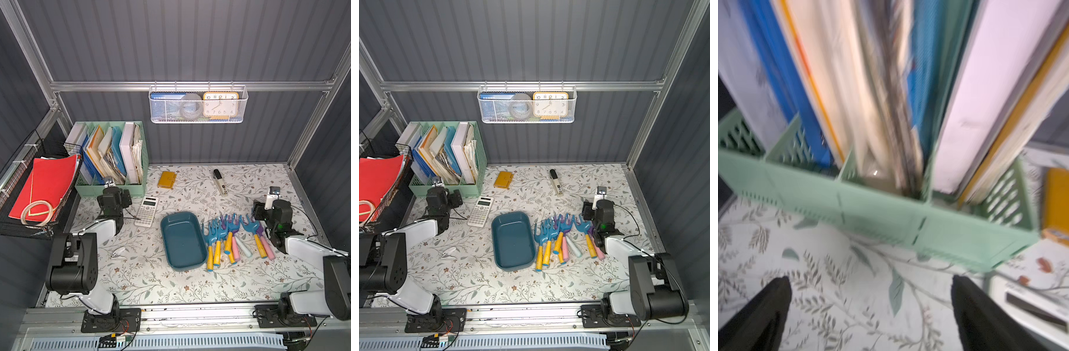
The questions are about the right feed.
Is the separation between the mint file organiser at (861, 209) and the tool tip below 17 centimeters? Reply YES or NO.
YES
